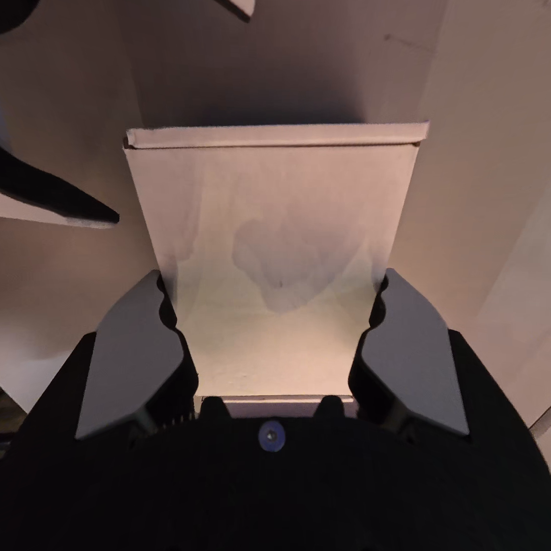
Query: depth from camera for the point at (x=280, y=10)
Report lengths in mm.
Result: Roughly 102 millimetres.
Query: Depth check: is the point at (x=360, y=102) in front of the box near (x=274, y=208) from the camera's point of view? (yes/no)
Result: no
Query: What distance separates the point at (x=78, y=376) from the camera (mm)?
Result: About 67 millimetres.
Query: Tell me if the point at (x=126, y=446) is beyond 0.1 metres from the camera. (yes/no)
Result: no
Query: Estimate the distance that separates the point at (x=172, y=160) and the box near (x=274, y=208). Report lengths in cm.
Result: 4.1 centimetres or so.
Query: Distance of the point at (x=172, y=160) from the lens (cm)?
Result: Maybe 8.3 centimetres.
